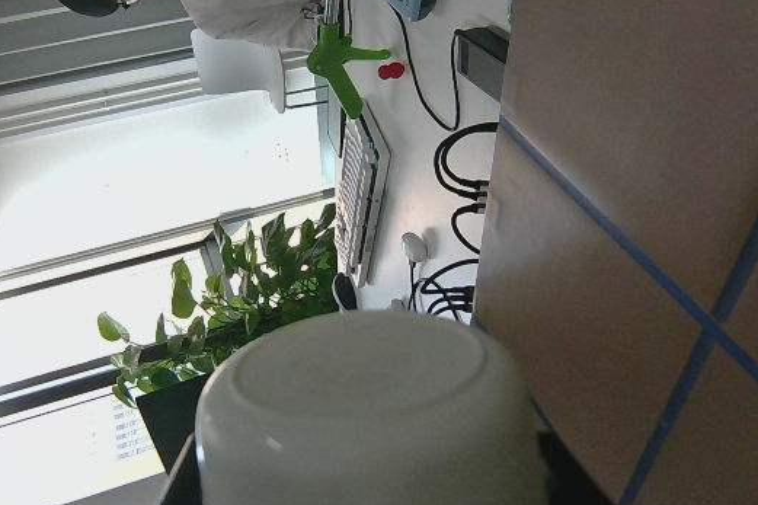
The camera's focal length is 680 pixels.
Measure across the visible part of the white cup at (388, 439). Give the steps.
True size ~ 5.7 cm
Edge pixels: (197, 439), (536, 439)
Size in pixels = 536 - 197 = 339 px
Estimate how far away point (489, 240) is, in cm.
63.4
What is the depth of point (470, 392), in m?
0.11
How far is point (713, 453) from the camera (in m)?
0.41
